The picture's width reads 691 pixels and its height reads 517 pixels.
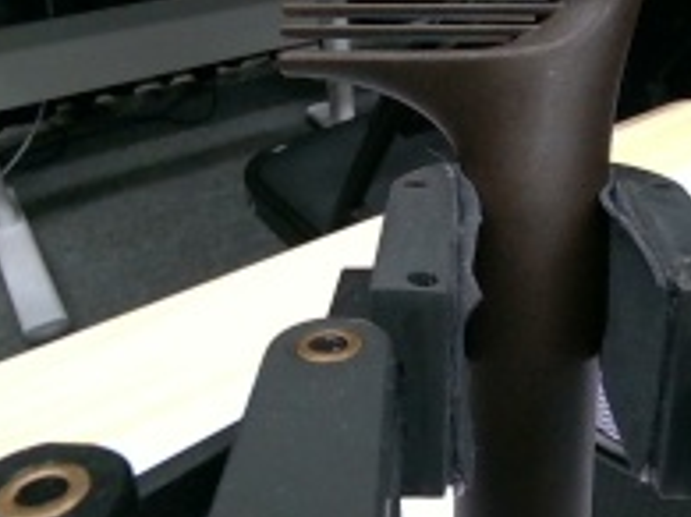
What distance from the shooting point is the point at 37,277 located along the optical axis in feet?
4.89

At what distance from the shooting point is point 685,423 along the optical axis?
7.8 cm

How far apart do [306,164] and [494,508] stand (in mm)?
857

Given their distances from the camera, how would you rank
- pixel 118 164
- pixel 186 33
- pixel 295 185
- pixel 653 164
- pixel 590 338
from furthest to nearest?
1. pixel 118 164
2. pixel 186 33
3. pixel 295 185
4. pixel 653 164
5. pixel 590 338

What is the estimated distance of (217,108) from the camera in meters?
2.10

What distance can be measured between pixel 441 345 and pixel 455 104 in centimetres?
3.3

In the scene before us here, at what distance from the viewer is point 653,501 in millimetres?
179

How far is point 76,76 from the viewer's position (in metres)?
1.59

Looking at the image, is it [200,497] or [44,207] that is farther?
[44,207]

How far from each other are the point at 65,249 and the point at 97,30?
0.43 metres

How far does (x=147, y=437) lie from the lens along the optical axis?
32.5 centimetres

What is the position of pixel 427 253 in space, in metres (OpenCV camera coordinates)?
(0.009, -0.001, 0.084)

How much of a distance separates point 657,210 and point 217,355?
0.32 m

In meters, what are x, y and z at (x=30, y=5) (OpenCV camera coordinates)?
(-0.675, -0.555, 1.791)

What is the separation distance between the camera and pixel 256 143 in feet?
6.33

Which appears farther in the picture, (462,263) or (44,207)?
(44,207)

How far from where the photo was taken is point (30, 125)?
190.8 centimetres

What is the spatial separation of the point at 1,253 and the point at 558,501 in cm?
158.9

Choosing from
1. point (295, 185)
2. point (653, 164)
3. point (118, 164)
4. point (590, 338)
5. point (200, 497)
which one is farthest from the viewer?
point (118, 164)

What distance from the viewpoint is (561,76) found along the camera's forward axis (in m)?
0.09

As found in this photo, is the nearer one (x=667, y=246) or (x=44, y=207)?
(x=667, y=246)

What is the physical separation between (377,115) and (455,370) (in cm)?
53.1

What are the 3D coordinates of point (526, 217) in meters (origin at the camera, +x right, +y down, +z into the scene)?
(0.023, -0.005, 0.095)
